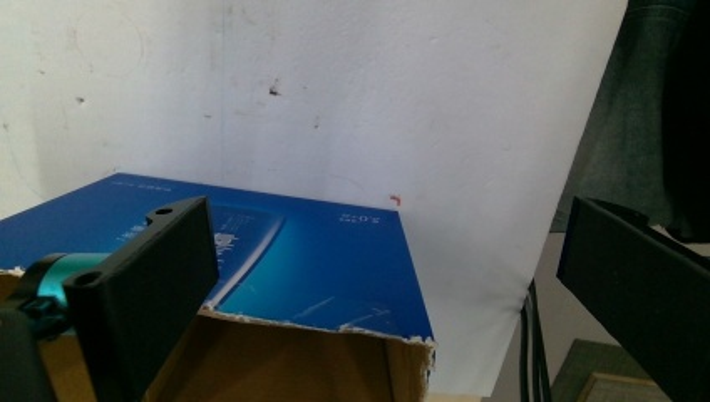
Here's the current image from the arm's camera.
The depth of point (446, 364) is 38.7 centimetres.
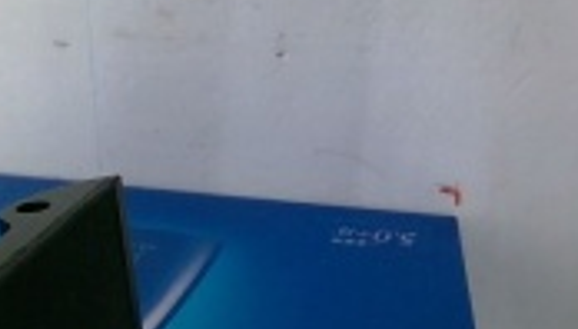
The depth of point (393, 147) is 30.3 centimetres.
